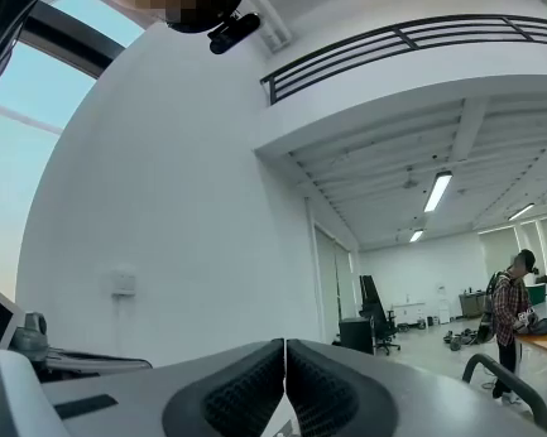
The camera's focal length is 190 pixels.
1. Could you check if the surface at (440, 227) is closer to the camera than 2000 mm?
no
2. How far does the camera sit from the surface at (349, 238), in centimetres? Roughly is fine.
Depth: 454 cm.
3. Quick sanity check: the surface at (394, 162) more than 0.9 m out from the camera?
yes
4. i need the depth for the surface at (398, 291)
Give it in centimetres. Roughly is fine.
428 cm from the camera.
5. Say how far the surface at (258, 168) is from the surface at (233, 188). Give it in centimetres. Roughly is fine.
That's roughly 44 cm.
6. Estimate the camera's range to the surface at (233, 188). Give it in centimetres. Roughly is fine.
Approximately 126 cm.
